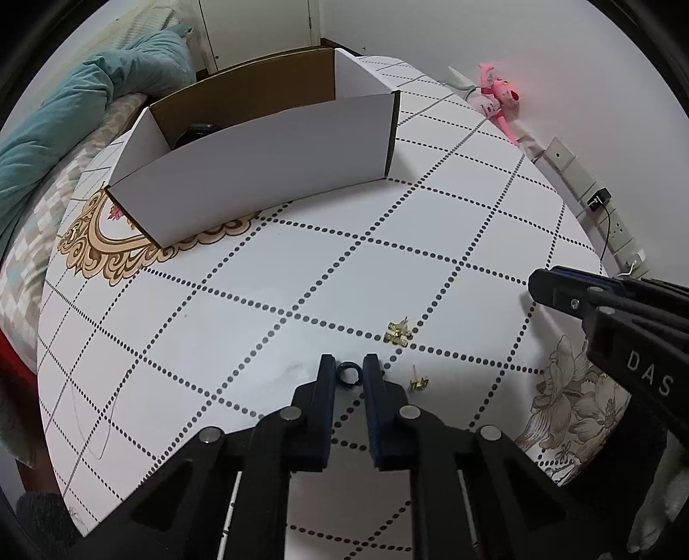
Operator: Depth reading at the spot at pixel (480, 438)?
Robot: 6.3 cm
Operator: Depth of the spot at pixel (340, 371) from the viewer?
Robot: 12.6 cm
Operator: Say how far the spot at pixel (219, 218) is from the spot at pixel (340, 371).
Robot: 12.4 cm
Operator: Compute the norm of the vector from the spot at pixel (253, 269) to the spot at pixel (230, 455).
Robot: 11.0 cm
